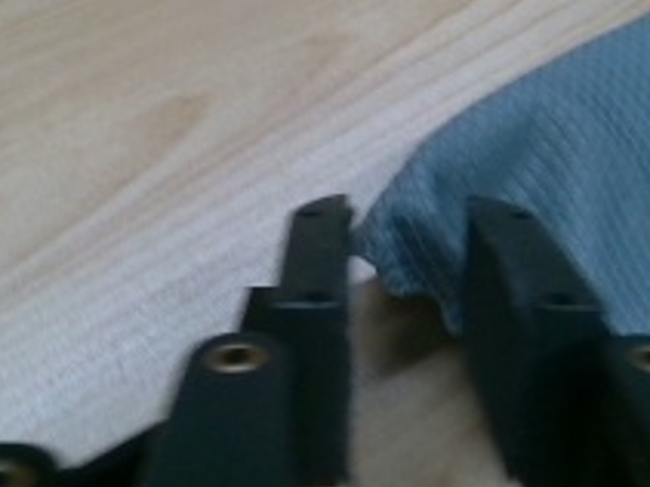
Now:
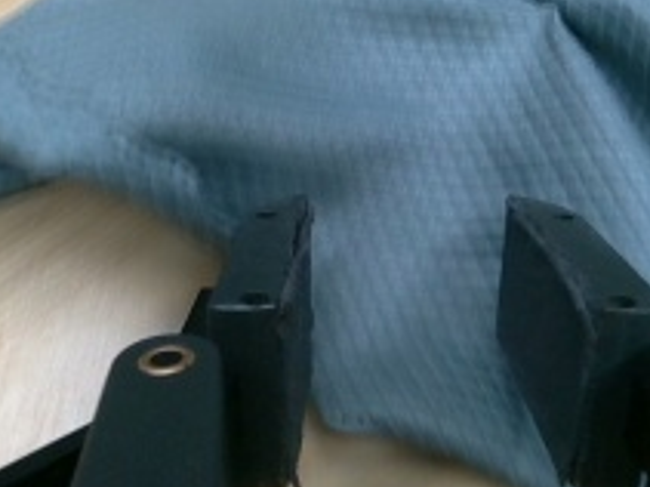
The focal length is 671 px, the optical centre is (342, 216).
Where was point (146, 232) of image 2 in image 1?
hidden
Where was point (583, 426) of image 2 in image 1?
on the gripper
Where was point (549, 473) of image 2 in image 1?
on the gripper
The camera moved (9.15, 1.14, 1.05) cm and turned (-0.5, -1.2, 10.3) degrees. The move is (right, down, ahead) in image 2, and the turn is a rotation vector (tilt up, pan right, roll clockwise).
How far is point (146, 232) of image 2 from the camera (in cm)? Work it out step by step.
In image 1: hidden, so can't triangulate
Depth by eye: about 11.2 cm
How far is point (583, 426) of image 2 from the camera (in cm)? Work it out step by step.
In image 1: it moves with the camera, so can't triangulate
Depth by eye: about 7.2 cm
